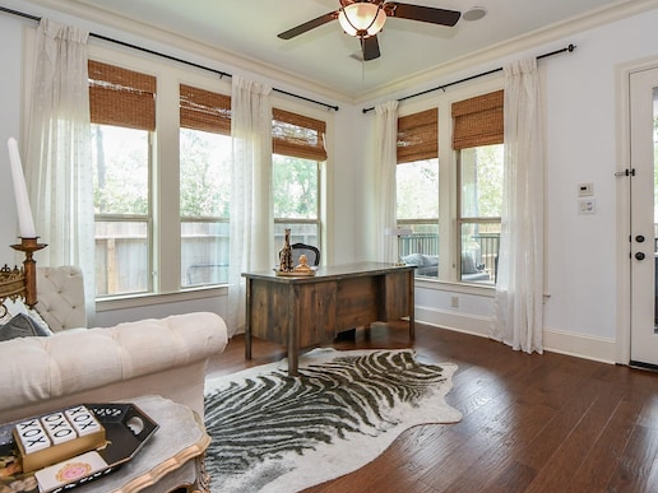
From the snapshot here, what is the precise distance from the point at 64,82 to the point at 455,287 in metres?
4.23

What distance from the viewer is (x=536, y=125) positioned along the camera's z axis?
3.61 metres

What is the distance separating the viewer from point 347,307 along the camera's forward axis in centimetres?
358

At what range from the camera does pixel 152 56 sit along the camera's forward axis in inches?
143

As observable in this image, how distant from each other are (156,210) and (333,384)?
2.36 meters

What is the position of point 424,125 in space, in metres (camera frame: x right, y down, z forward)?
(1.17, -1.49, 4.66)

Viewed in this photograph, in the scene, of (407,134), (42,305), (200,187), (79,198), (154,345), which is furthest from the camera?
(407,134)

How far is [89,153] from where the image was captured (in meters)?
3.21

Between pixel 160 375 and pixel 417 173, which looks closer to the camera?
pixel 160 375

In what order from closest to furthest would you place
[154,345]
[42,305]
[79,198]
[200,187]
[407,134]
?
[154,345] < [42,305] < [79,198] < [200,187] < [407,134]

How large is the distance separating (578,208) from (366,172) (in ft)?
8.91

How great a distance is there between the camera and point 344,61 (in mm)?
4275

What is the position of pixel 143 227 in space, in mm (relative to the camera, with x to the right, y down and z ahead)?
(-1790, -186, 3710)

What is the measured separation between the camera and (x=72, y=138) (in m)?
3.11

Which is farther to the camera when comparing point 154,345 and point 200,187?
point 200,187

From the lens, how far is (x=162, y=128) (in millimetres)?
3716

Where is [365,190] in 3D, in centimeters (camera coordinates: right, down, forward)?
(52, -81, 544)

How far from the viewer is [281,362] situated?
3.31 meters

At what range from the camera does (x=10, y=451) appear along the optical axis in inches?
33.6

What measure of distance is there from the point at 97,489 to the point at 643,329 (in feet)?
12.8

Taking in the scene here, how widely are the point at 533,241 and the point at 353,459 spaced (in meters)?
2.71

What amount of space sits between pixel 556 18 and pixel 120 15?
12.8 ft

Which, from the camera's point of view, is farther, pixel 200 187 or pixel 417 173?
pixel 417 173
